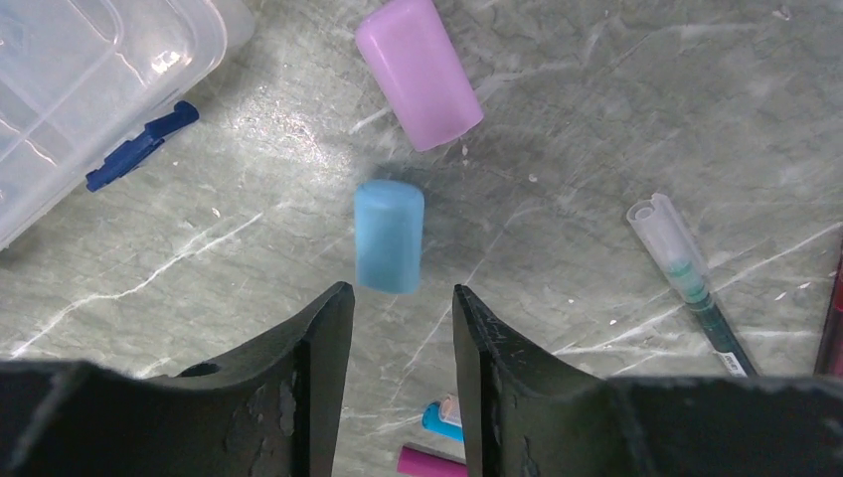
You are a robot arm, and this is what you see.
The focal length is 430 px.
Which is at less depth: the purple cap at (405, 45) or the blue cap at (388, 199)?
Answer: Measured from the camera, the closer of the purple cap at (405, 45) and the blue cap at (388, 199) is the purple cap.
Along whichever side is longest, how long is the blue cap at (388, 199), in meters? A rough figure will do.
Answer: The true length of the blue cap at (388, 199), not its pixel size, is 0.04m.
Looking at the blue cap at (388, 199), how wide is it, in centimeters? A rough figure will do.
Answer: Side to side, the width of the blue cap at (388, 199) is about 2cm.
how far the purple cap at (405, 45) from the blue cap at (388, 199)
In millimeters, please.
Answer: Measured point to point, the purple cap at (405, 45) and the blue cap at (388, 199) are 46mm apart.
